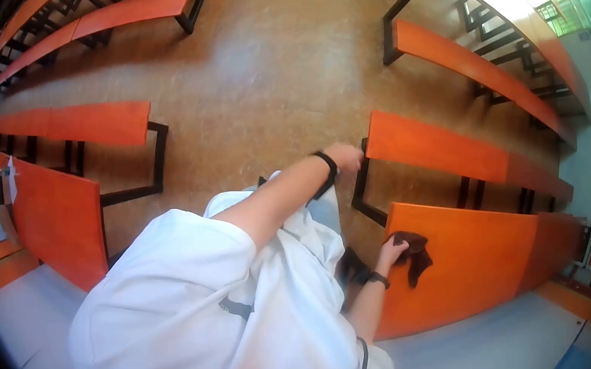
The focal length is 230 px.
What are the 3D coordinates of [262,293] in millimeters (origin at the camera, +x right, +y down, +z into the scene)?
(-37, 118, 227)

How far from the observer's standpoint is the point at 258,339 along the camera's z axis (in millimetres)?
172

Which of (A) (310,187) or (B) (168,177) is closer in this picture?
(A) (310,187)

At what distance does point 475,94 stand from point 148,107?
2380mm

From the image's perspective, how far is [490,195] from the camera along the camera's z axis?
146.4cm

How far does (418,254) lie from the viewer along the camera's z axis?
711 mm

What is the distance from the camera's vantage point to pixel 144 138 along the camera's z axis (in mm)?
1018

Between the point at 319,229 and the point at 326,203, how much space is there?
7.82 inches

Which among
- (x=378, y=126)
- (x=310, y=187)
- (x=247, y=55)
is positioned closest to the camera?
(x=310, y=187)

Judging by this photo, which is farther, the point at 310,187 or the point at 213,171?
the point at 213,171

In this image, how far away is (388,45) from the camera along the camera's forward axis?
4.252 feet

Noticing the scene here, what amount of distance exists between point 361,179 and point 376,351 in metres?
1.213

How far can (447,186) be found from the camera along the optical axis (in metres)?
1.479

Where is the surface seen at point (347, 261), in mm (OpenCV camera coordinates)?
(332, 504, 1395)

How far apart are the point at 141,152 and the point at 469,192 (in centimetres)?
249.6

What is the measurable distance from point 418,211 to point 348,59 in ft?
3.932

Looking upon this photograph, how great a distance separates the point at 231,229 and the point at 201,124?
1347mm

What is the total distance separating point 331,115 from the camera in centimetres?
146.1

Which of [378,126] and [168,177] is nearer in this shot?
[378,126]

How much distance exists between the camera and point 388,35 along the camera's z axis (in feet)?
4.283

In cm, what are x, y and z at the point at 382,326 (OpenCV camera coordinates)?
(34.6, 59.2, 75.9)

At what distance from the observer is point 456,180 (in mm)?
1494

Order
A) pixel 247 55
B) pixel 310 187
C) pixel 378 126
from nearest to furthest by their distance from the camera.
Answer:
pixel 310 187
pixel 378 126
pixel 247 55
